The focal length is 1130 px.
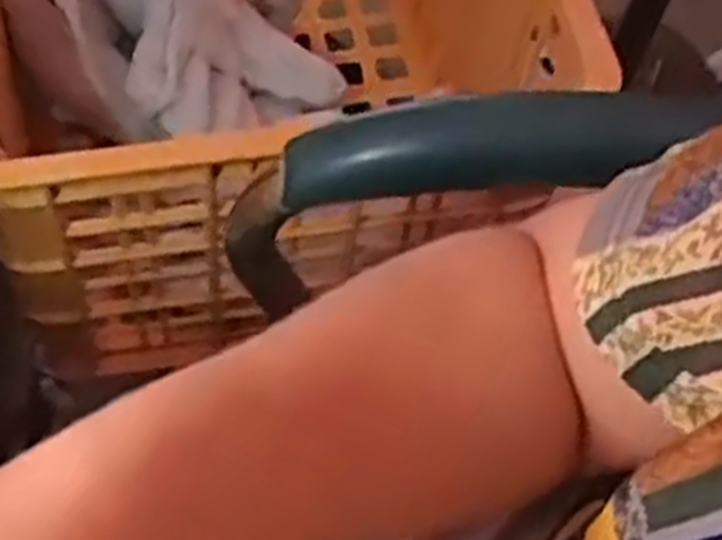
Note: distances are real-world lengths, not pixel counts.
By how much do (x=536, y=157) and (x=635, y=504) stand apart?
0.501 feet

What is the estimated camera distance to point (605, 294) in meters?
0.316

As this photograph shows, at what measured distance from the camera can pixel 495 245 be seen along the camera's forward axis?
0.364 m

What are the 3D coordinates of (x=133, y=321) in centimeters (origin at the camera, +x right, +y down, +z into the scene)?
(-16.0, 3.6, 78.2)

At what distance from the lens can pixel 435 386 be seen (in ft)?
1.007

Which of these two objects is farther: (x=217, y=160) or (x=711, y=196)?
(x=217, y=160)

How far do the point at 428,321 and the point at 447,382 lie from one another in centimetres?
2.0

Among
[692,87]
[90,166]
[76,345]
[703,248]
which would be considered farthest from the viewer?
[692,87]

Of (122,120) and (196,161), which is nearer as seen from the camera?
(196,161)

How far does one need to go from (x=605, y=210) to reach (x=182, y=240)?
0.386 meters

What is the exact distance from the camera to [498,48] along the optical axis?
82.2 centimetres

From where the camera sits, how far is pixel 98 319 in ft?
2.527

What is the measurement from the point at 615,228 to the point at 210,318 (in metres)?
0.493

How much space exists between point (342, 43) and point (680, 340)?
2.409ft

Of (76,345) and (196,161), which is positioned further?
(76,345)

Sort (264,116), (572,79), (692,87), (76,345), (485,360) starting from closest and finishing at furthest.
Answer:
(485,360) < (572,79) < (76,345) < (264,116) < (692,87)

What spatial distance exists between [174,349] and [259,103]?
0.704 ft

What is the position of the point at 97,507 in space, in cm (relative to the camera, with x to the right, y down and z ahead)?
(-5.1, 4.5, 21.4)

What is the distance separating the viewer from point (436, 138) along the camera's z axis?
0.435m

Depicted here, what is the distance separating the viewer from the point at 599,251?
32.1 centimetres

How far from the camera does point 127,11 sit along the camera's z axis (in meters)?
0.857

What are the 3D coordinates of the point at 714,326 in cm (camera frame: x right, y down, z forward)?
(8.6, 1.3, 29.0)

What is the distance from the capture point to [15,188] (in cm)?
58.5
